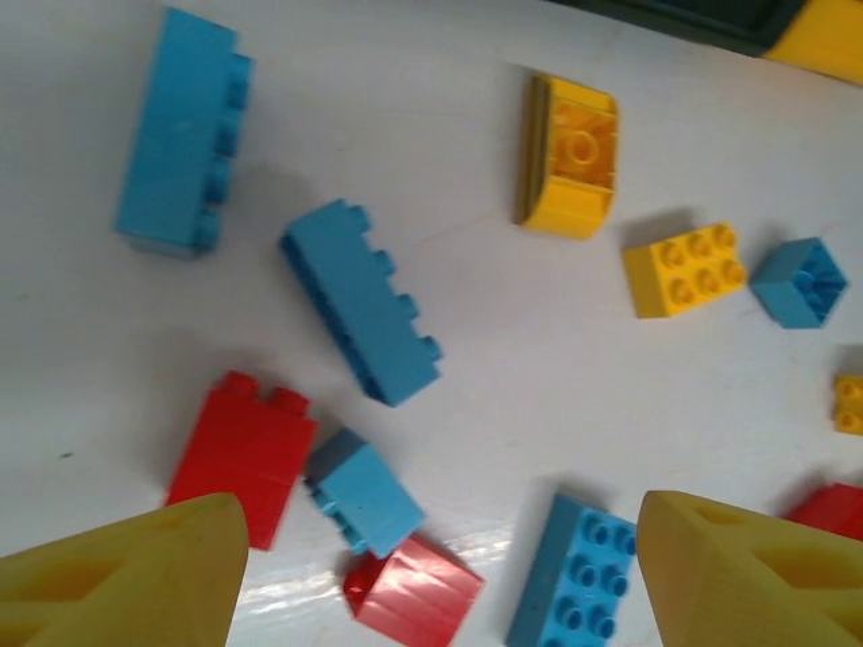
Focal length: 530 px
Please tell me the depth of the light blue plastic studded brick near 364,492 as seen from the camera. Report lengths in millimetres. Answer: 158
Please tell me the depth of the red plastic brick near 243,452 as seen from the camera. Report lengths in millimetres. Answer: 146
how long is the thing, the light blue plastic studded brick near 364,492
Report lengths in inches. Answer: 1.6
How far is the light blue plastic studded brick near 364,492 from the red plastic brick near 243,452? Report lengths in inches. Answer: 1.5
